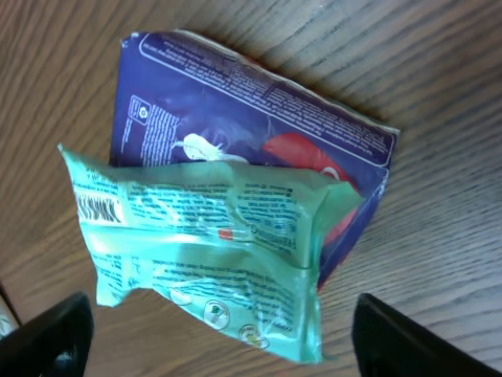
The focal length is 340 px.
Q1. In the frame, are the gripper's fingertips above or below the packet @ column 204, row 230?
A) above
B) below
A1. B

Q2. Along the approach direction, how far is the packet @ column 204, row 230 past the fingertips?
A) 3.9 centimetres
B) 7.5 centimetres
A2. A

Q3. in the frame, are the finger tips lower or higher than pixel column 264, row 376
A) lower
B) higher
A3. B

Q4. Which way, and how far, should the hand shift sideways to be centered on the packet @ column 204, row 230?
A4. 0.6 centimetres to the left.

